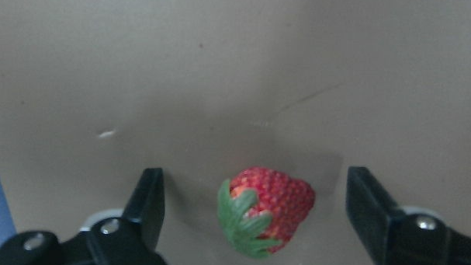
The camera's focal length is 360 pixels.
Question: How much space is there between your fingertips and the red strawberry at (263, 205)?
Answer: 2.5cm.

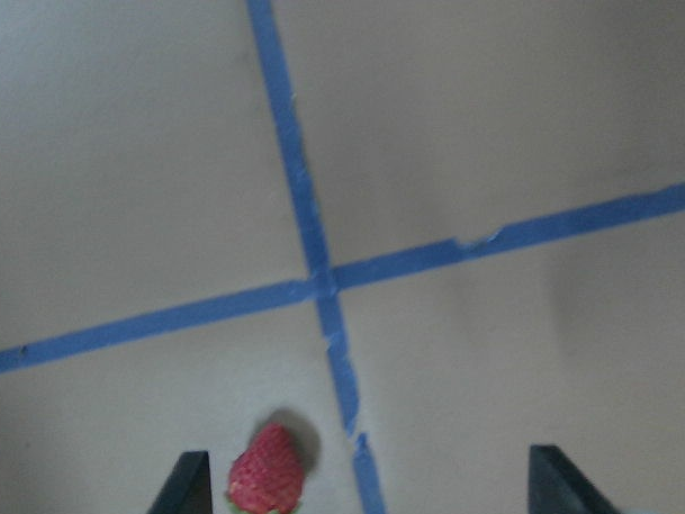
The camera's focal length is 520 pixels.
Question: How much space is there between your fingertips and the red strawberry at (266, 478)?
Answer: 5.8cm.

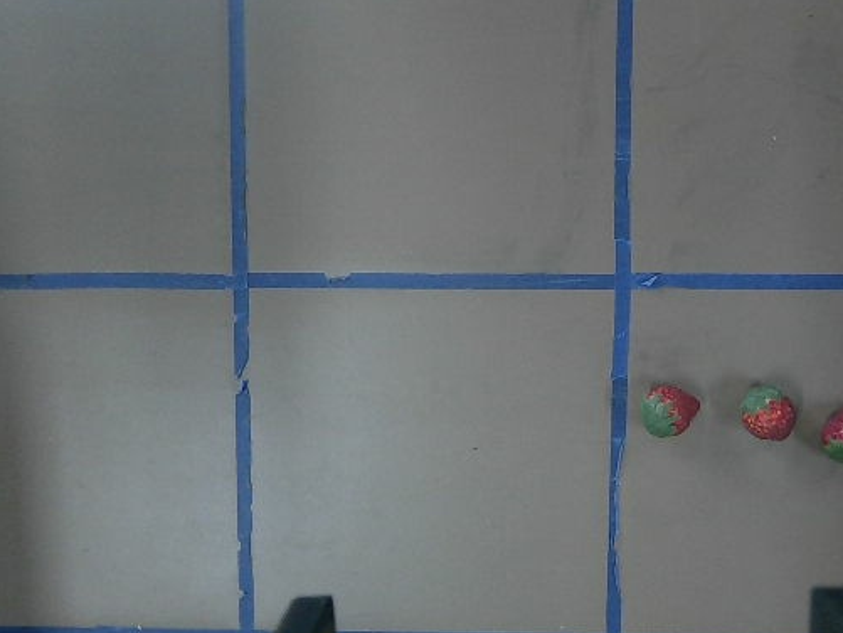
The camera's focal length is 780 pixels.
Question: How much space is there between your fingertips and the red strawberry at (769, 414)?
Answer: 34.2cm.

